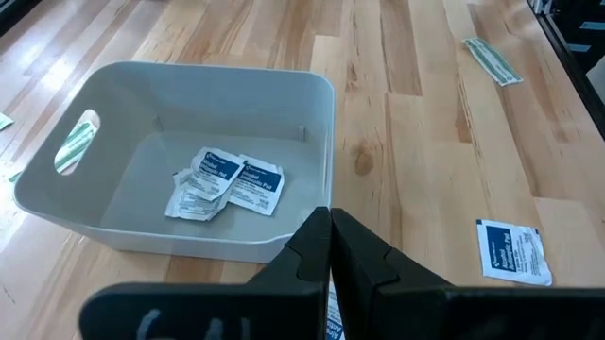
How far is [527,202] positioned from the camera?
0.276 m

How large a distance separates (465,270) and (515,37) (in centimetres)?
35.7

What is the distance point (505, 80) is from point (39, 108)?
537 millimetres

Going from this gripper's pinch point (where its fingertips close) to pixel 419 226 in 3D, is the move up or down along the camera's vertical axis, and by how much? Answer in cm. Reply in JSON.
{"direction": "down", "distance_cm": 2.7}

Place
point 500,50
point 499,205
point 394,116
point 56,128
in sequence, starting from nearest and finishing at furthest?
point 56,128 < point 499,205 < point 394,116 < point 500,50

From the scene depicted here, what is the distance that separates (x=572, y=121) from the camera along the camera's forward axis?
0.332 metres

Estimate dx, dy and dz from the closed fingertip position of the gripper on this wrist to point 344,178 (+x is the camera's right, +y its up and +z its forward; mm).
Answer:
(27, 13, 178)

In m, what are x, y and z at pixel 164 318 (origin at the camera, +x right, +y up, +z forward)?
(-0.016, -0.017, 0.035)

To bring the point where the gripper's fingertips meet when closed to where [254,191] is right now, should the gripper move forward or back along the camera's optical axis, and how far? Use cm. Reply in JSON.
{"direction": "forward", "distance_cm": 16.2}

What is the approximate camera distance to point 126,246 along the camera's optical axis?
9.39 inches

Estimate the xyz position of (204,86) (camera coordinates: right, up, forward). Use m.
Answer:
(-0.087, 0.075, 0.264)

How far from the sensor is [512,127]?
32.6 centimetres

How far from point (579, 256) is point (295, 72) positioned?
27.7cm

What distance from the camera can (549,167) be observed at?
298 millimetres

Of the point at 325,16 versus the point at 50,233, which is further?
the point at 325,16

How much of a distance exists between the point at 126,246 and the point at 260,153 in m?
0.137

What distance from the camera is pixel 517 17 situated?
44.5 cm

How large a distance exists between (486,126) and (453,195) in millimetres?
104

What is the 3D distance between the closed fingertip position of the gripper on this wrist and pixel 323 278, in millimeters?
49

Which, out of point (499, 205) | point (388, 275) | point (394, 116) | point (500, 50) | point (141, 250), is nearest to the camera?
point (388, 275)

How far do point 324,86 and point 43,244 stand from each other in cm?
26.4

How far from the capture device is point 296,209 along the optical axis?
26.7 centimetres

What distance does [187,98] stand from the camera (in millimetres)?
276

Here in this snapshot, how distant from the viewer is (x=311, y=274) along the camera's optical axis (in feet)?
0.204

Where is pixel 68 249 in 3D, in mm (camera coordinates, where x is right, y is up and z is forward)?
(-193, -63, 247)

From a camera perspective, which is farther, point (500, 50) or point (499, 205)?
point (500, 50)
